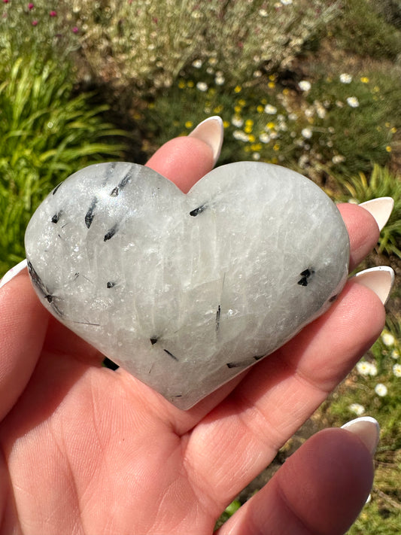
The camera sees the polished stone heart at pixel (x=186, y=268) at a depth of 151 mm.
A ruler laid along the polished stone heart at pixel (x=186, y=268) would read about 72 mm.
